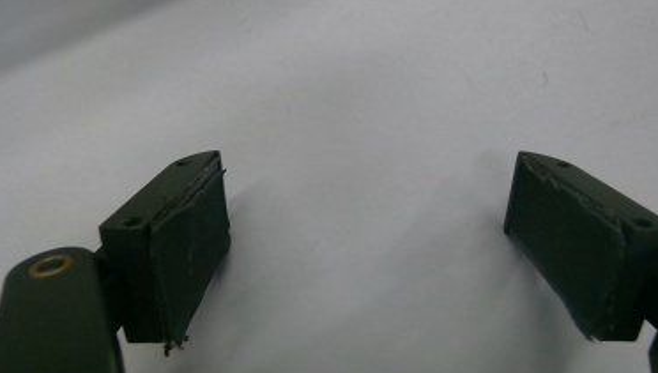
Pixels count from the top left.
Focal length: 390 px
Does the camera see the surface at (158, 13) at a greater distance than the surface at (349, 151)?
Answer:
yes
How far off is the surface at (221, 221) from whoever took this picture?
Answer:
approximately 9.1cm
At what distance from the camera does the surface at (634, 191) appear?
Answer:
approximately 10.8cm
From the camera, how far is the surface at (252, 73)?
Answer:
approximately 13.0cm
